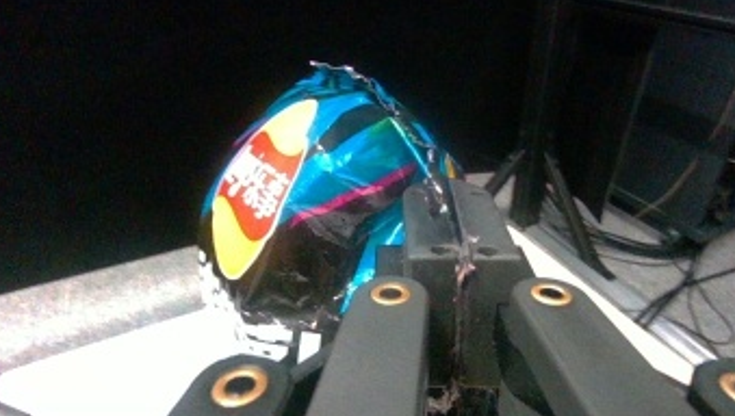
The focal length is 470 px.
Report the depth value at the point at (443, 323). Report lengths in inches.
around 3 in
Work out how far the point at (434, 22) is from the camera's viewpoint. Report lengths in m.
around 1.18 m
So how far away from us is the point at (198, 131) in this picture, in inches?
around 42 in
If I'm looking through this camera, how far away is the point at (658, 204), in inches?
around 55 in
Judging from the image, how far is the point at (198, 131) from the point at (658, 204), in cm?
around 132 cm
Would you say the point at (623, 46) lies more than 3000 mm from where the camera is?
no
